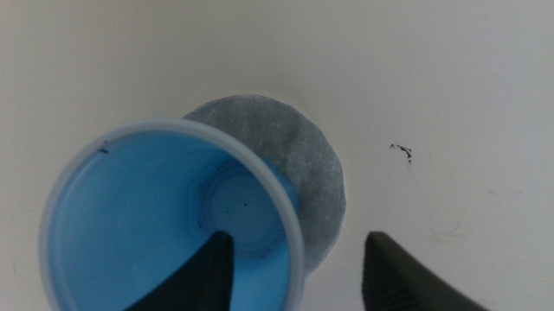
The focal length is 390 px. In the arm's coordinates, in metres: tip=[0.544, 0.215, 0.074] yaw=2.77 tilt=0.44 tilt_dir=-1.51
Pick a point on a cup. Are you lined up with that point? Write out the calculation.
Cup: pixel (164, 184)
Going straight down, the gripper lands at: (312, 238)
Offset right in the image ≈ -0.061 m
Offset up in the image ≈ 0.024 m
Image right, in the arm's axes = (cos(yaw), sin(yaw)) = (cos(2.77), sin(2.77)) = (-0.932, 0.363)
Image up, in the arm's axes = (-sin(yaw), cos(yaw)) = (-0.363, -0.932)
Move = offset right × image right + offset up × image up = -0.061 × (-0.932, 0.363) + 0.024 × (-0.363, -0.932) = (0.048, -0.045) m
New position = tip + move = (0.544, 0.215) + (0.048, -0.045) = (0.592, 0.170) m
Distance to move = √(0.048² + (-0.045)²) = 0.066 m
Lined up (within 0.02 m)? 0.066 ≥ 0.02, so no
